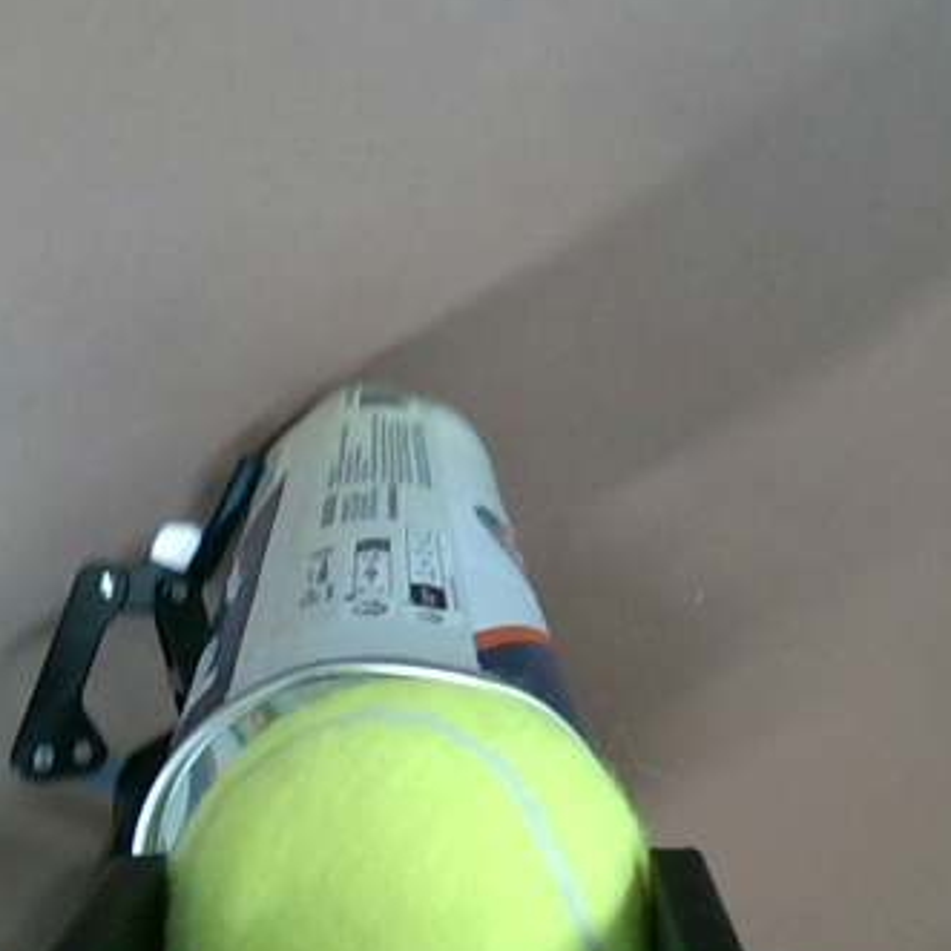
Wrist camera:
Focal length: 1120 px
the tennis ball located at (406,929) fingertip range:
3.8 centimeters.
